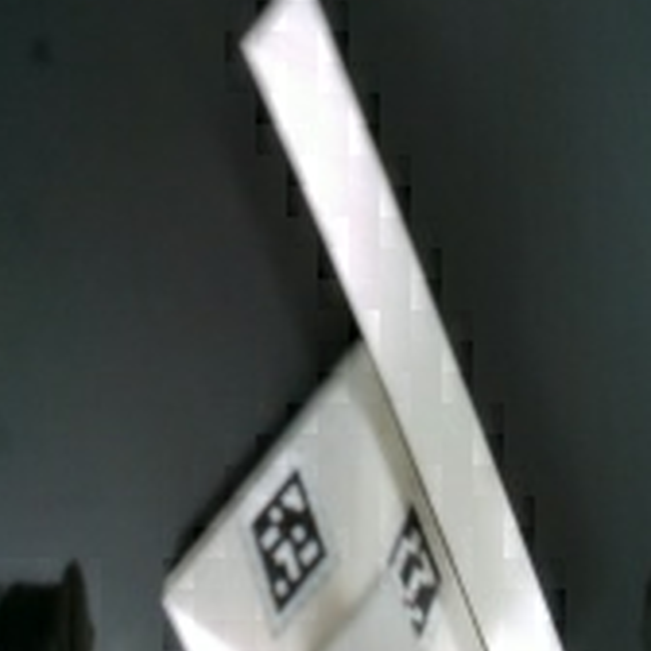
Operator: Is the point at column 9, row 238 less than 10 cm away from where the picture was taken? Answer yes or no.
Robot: no
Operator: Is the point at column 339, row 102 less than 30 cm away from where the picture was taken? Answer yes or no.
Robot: yes
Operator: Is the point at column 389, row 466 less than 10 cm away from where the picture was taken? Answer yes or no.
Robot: no
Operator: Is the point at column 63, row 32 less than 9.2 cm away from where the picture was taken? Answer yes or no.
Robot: no
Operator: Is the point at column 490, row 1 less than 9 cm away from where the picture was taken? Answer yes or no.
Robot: no
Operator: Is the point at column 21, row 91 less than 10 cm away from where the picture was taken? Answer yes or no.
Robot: no
